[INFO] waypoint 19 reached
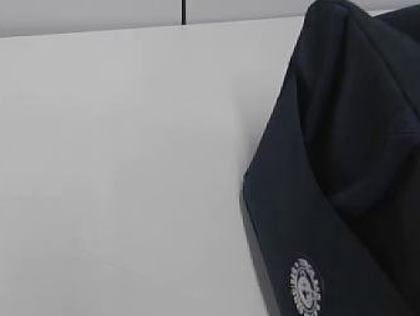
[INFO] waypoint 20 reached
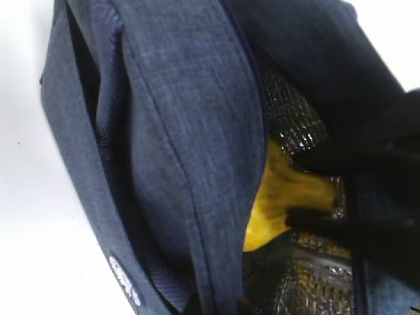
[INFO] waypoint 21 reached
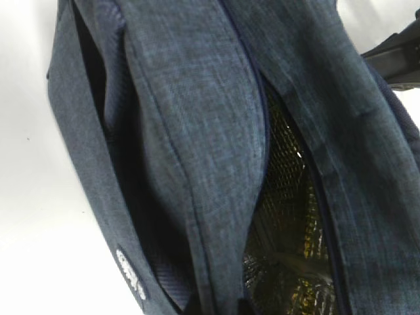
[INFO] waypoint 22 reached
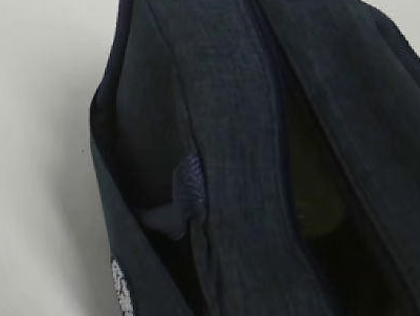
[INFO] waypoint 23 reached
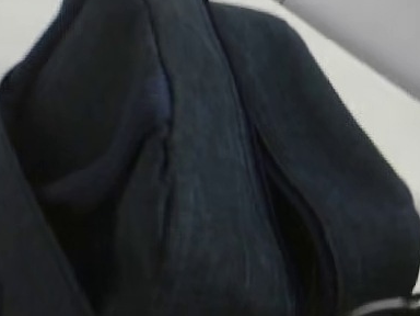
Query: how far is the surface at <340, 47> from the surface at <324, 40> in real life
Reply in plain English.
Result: 5.4 cm
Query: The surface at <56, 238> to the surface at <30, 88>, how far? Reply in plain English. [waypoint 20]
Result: My estimate is 13.1 cm.
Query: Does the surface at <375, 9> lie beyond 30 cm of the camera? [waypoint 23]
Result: Yep
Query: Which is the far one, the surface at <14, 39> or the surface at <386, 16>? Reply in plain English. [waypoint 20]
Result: That would be the surface at <386, 16>.
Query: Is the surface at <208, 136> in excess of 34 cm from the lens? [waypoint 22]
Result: Nope
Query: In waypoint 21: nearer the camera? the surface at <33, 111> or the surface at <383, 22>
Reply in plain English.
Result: The surface at <33, 111>, by the look of it.
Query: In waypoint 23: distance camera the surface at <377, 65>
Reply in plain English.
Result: Approximately 76.6 cm.
